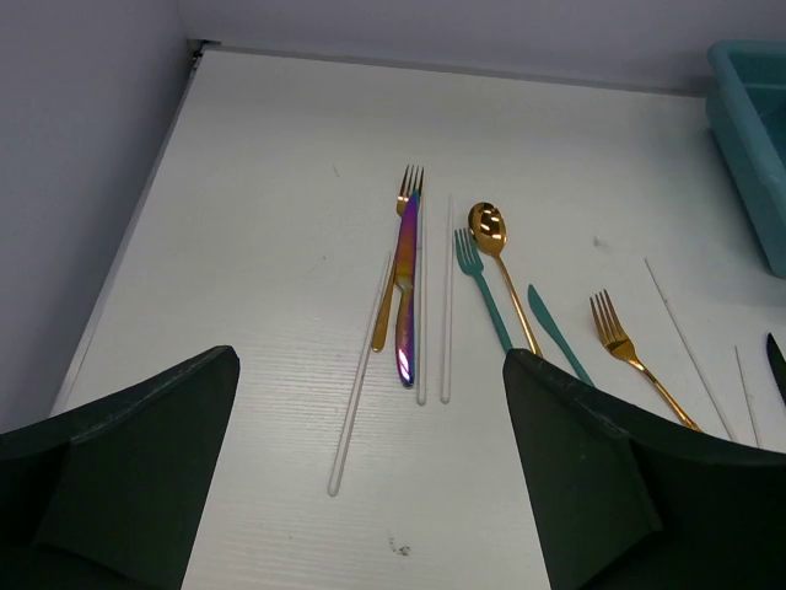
Q1. The gold fork at <383, 322> — how far ahead of the fingertips along the approach axis? No need to be exact. Spell it out.
A1. Eighteen centimetres.

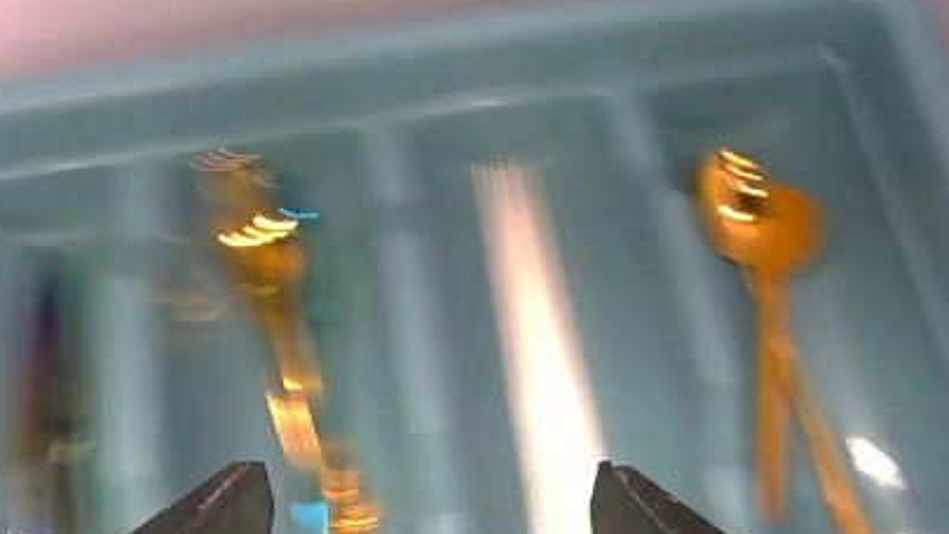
Q2. The white chopstick — how far ahead of the fingertips along the approach axis? No need to be exact. Spell it out.
A2. Twenty centimetres.

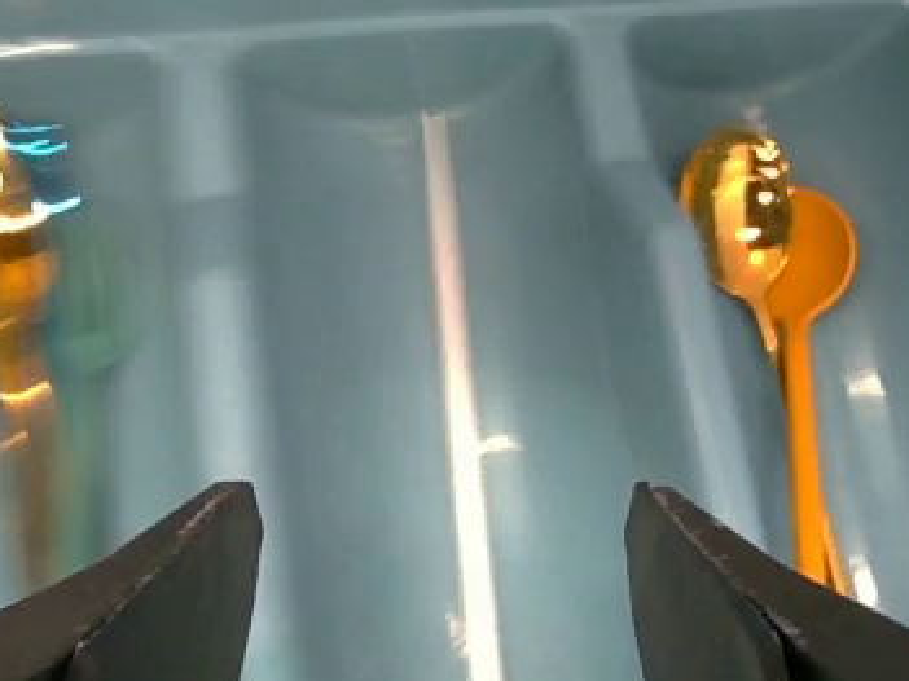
Q3. The white chopstick — how far ahead of the fingertips along the approach axis? No need to be exact. Spell it out.
A3. Ten centimetres.

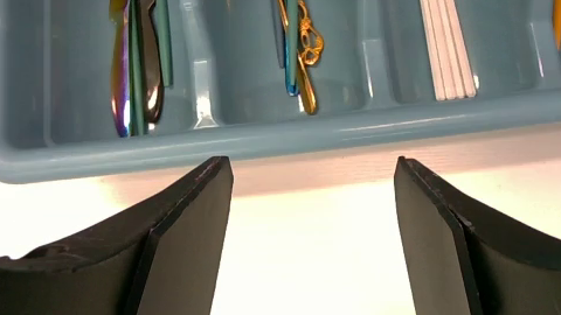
Q4. The teal tray at <291, 142> — how far ahead of the fingertips along the approach axis? No need to be exact. Spell it out.
A4. Eight centimetres.

